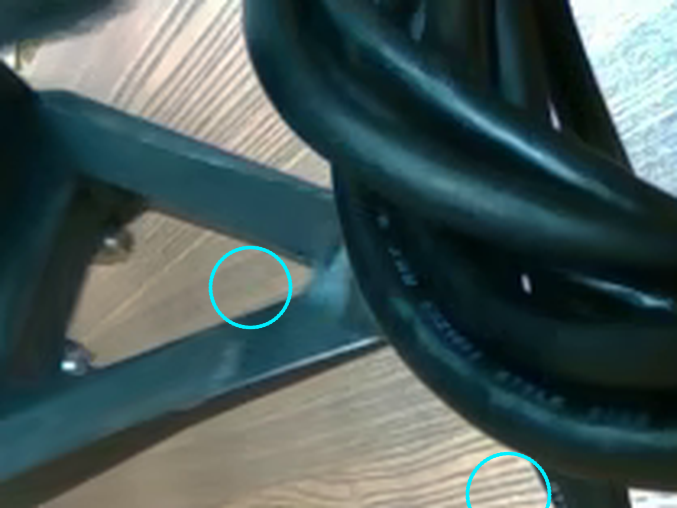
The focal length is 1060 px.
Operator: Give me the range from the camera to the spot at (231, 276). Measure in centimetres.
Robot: 46.4 cm
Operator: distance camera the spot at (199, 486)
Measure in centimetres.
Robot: 48.2 cm
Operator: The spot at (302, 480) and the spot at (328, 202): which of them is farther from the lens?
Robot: the spot at (302, 480)
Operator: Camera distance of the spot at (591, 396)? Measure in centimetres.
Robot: 7.2 cm
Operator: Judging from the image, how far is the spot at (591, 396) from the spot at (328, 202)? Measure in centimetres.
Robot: 7.0 cm
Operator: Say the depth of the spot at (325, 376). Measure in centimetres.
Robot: 37.9 cm
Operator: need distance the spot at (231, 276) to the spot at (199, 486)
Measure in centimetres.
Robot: 9.5 cm
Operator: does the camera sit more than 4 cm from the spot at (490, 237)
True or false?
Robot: true
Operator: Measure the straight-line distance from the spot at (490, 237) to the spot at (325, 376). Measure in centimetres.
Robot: 30.6 cm
